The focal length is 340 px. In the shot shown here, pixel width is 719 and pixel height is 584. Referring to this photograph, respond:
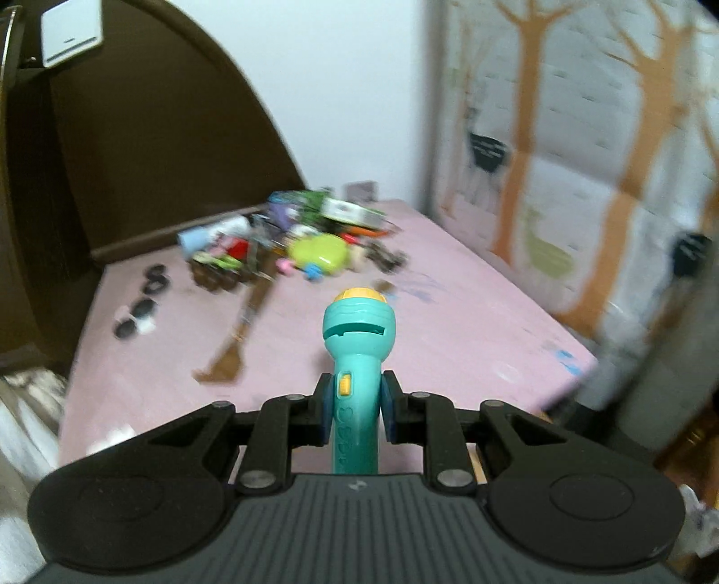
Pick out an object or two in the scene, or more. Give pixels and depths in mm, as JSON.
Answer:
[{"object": "dark headboard", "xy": [157, 157], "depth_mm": 334}, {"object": "deer-print panel", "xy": [584, 157], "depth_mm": 224}, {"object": "pink tabletop", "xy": [449, 332], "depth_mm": 288}, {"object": "teal toy flashlight", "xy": [357, 341], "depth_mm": 148}, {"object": "green clam-shaped toy", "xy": [318, 254], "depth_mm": 349}]

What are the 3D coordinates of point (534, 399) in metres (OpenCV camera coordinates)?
(0.139, 0.078, 0.228)

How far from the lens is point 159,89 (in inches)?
11.19

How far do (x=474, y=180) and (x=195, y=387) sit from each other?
0.360m

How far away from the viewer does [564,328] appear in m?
0.297

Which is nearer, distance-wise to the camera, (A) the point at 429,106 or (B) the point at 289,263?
(B) the point at 289,263

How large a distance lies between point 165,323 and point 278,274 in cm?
13.1

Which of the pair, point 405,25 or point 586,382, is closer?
point 586,382

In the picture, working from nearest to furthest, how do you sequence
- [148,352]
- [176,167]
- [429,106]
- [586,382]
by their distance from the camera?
[148,352], [586,382], [176,167], [429,106]

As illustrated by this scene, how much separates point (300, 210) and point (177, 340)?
0.210 meters

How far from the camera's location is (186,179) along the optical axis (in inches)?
14.51

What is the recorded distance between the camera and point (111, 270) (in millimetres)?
370

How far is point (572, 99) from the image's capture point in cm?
20.6

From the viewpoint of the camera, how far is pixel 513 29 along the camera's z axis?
0.716 ft

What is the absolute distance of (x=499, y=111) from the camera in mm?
283

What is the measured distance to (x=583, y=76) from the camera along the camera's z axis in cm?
18.5

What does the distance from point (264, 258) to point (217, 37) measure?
0.954 ft

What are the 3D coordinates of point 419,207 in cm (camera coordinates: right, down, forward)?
(11.2, -16.2, 57.5)
